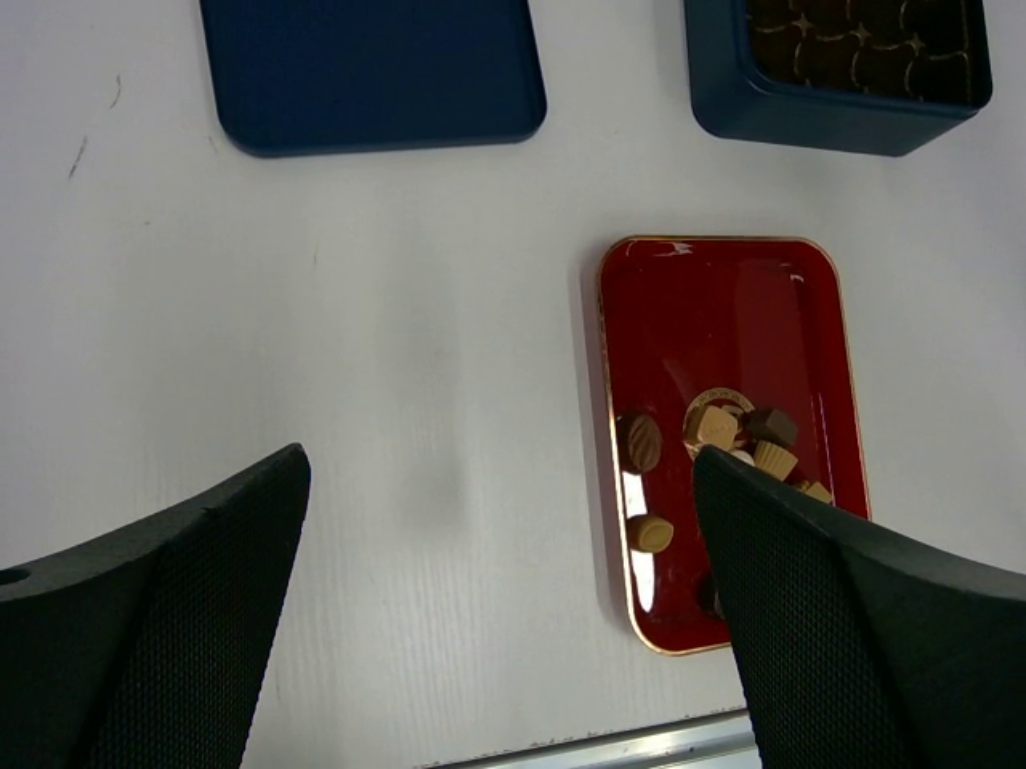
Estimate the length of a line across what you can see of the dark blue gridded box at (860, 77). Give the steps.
Actual span ≈ 19.2 cm
Edge pixels: (690, 77), (989, 77)
Span in pixels = 989 − 690 = 299 px
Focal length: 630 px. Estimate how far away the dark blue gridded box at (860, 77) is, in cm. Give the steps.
Distance = focal length × actual span ÷ span in pixels = 630 × 19.2 ÷ 299 = 40.5 cm
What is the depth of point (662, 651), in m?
0.340
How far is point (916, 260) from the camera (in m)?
0.441
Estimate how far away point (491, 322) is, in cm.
35.9
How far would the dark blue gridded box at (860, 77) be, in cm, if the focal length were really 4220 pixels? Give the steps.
Distance = focal length × actual span ÷ span in pixels = 4220 × 19.2 ÷ 299 = 271.0 cm
